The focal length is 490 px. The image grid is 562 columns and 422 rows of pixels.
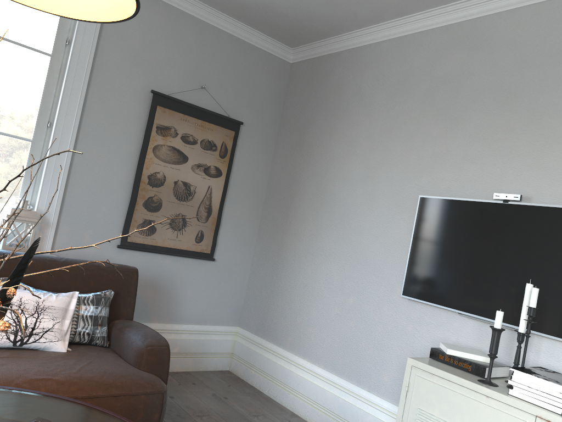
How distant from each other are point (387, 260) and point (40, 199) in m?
2.22

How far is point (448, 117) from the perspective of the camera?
2.88m

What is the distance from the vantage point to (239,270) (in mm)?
4057

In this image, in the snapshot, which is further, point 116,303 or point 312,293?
point 312,293

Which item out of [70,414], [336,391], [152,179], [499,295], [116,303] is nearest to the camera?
[70,414]

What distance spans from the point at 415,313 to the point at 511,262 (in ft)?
2.11

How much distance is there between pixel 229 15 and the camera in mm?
3696

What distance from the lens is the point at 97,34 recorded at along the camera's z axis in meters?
3.18

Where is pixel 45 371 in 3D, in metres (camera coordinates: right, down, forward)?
(-0.99, 0.68, 2.04)

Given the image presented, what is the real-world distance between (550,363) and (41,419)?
209 centimetres

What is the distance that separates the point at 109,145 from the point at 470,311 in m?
2.49

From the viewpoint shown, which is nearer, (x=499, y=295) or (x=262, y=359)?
(x=499, y=295)

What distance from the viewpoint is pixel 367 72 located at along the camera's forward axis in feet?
11.4

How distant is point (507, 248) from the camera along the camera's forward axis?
7.95ft

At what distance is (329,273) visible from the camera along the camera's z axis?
11.2 feet

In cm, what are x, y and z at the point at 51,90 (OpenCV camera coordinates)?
(-147, -75, 311)

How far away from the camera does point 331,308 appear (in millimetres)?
3323

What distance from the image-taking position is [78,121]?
3.15 m

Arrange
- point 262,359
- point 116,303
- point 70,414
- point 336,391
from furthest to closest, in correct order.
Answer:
point 262,359
point 336,391
point 116,303
point 70,414

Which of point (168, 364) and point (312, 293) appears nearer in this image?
point (168, 364)

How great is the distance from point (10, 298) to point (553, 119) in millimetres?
2439

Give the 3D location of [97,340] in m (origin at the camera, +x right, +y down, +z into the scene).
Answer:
(-0.96, 0.69, 2.54)

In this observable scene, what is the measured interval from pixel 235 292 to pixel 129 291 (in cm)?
133
